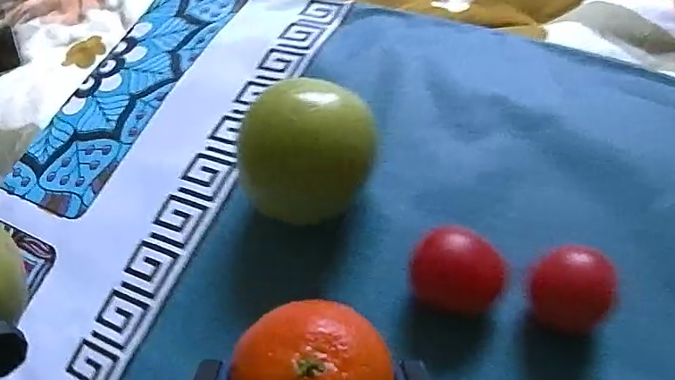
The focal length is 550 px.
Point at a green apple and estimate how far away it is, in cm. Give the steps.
Location: (307, 135)
Opposite edges: (283, 220), (327, 81)
Apparent size = √((327 - 283)² + (220 - 81)²) = 146 px
Real size ≈ 5.4 cm
Distance from the camera = focal length · real size / apparent size = 550 · 5.4 / 146 = 20.3 cm
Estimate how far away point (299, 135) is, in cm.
18.9
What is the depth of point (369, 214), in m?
0.22
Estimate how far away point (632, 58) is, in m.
0.49
